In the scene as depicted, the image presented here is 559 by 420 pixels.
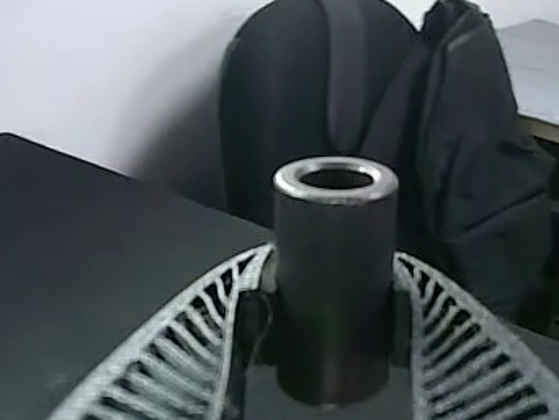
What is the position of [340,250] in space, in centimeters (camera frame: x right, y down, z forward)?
(1.0, 0.7, 11.9)

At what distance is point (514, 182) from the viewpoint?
0.93m

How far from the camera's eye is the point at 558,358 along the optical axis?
0.45 metres

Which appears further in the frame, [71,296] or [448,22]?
[448,22]

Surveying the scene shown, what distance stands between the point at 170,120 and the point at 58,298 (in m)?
0.43

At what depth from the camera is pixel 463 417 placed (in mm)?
96

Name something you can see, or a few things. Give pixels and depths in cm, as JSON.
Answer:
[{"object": "upright black sleeve", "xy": [332, 303], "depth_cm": 12.2}]

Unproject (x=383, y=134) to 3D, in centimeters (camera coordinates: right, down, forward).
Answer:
(12.0, -8.7, 84.6)

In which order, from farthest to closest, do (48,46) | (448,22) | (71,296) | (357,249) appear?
(448,22) > (48,46) > (71,296) > (357,249)

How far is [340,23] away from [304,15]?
4.7 cm

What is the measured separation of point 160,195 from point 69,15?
0.22 meters

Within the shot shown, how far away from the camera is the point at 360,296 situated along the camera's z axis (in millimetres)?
122

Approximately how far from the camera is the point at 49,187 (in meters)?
0.60

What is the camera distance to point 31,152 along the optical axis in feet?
2.14

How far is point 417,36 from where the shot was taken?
892 mm

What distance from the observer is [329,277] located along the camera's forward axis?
12.0cm

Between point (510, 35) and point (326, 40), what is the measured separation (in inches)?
37.83

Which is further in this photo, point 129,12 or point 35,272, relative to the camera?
point 129,12
